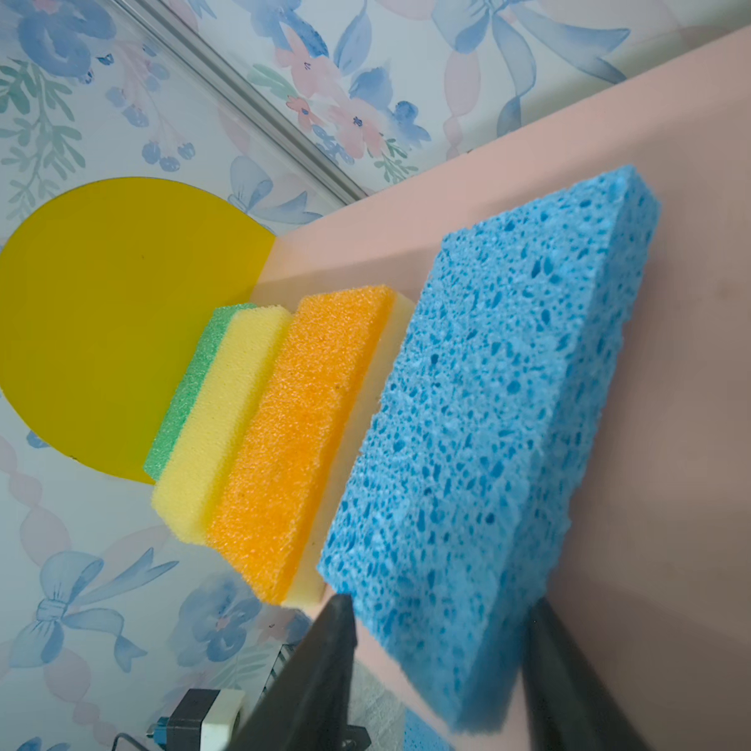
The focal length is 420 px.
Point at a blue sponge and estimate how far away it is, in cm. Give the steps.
Location: (444, 543)
Edges: (402, 667), (564, 191)
Size in the image = √((564 − 402)² + (667 − 191)²) = 503 px
True size ≈ 11.4 cm
Depth = focal length × true size ÷ size in the image = 420 × 11.4 ÷ 503 = 9.5 cm
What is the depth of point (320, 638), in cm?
7.8
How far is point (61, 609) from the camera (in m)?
0.543
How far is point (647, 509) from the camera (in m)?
0.094
